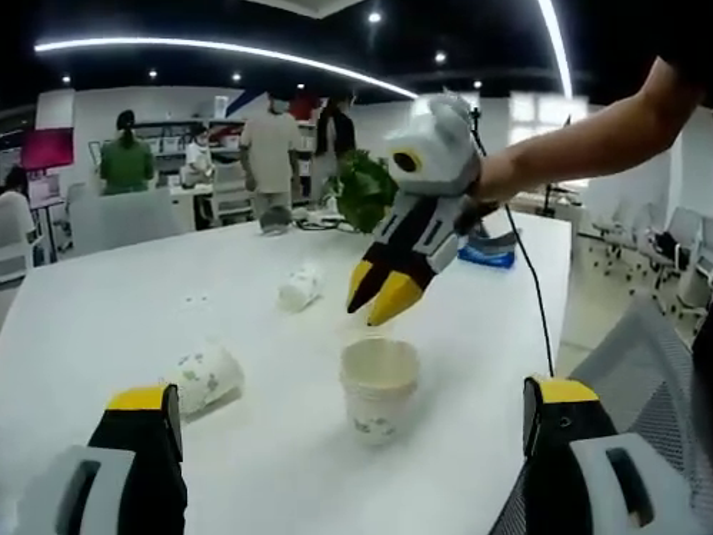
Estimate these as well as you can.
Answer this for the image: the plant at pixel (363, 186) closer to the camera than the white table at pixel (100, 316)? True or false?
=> False
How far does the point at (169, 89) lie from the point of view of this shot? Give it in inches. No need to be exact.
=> That's 156 inches.
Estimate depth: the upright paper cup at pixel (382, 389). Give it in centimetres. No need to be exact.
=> Roughly 23 centimetres from the viewpoint.
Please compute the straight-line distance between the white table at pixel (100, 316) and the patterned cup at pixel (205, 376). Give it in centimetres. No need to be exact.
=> ~37 centimetres
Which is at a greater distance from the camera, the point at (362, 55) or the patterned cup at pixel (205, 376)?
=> The point at (362, 55) is deeper.
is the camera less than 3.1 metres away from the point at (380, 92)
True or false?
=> False
